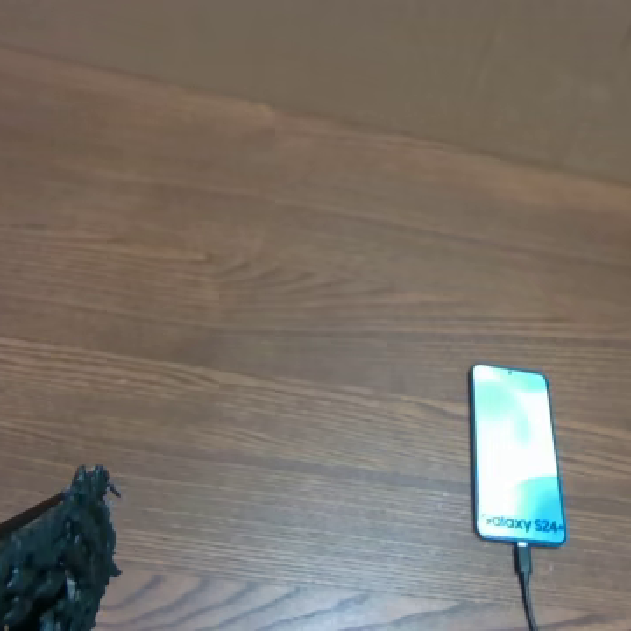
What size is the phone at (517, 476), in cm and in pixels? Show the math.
Real size ≈ 15.4 cm
Endpoints: (514, 369), (520, 540)
Size in pixels = √((520 − 514)² + (540 − 369)²) = 171 px
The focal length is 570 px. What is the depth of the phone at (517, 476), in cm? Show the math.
Depth = focal length × real size ÷ size in pixels = 570 × 15.4 ÷ 171 = 51.3 cm
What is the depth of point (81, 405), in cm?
43.4
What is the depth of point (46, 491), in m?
0.39
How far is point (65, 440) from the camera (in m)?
0.42
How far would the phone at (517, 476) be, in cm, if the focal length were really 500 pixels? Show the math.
Depth = focal length × real size ÷ size in pixels = 500 × 15.4 ÷ 171 = 45.0 cm
